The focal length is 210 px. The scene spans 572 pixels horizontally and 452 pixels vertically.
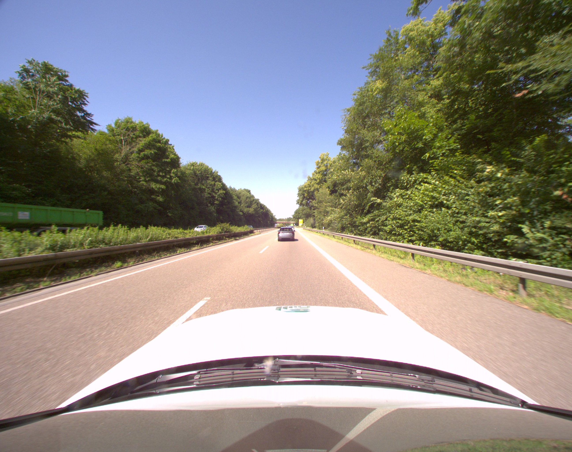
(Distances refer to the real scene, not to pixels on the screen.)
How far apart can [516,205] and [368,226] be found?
1070cm

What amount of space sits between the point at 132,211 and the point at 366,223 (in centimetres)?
3368

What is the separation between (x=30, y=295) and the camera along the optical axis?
5.09 meters

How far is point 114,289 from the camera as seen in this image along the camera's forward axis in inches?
212

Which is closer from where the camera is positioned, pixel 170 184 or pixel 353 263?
pixel 353 263

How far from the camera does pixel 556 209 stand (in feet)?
21.6

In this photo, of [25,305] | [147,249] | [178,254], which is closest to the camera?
[25,305]

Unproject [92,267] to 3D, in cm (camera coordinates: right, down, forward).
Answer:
(-703, 149, 761)

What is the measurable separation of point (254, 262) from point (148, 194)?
3932 centimetres

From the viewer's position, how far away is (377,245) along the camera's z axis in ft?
44.5

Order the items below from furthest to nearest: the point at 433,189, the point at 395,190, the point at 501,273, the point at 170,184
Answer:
the point at 170,184
the point at 395,190
the point at 433,189
the point at 501,273

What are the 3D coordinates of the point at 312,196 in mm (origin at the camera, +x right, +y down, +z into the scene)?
(5603, -6868, 53495)

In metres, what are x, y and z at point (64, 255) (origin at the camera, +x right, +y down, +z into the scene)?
(-6.90, 0.92, 6.57)

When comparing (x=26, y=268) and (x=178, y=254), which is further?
(x=178, y=254)

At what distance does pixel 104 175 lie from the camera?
2769cm

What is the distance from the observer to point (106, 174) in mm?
28065

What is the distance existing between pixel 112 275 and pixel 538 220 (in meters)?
12.8

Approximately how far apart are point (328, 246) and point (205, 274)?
9.76m

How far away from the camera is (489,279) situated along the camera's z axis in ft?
18.8

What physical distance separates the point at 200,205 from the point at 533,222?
63.1 m

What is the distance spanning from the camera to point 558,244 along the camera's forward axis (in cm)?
528

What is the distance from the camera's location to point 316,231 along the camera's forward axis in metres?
44.7

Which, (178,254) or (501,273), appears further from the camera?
(178,254)
